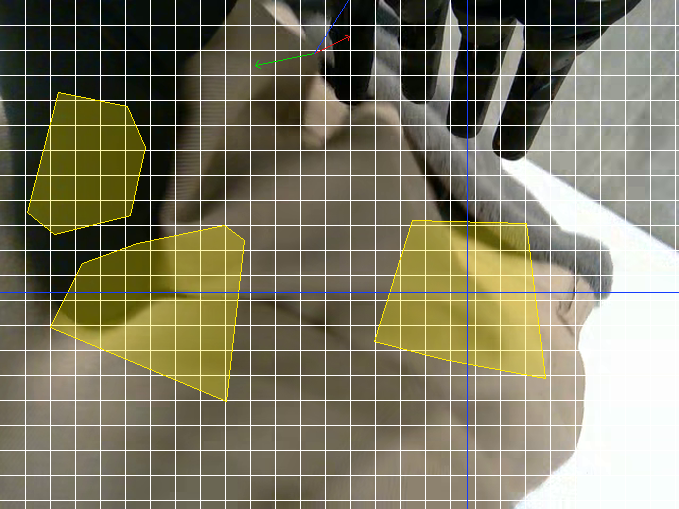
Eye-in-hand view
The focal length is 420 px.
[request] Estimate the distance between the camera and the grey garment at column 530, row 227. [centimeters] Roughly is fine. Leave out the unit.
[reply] 28
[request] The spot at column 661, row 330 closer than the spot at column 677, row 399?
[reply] Nope.
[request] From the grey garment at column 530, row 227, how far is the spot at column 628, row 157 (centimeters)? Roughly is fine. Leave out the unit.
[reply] 39
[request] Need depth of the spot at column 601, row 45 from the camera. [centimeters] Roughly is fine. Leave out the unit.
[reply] 55
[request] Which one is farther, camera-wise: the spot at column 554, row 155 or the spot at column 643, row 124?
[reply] spot at column 554, row 155
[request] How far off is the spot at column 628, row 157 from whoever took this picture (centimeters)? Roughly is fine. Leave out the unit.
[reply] 55
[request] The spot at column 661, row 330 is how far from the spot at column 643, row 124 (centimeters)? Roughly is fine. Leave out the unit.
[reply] 34
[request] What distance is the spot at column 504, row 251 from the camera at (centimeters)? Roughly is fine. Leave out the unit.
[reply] 28
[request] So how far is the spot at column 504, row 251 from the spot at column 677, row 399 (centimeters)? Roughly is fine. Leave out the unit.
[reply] 14
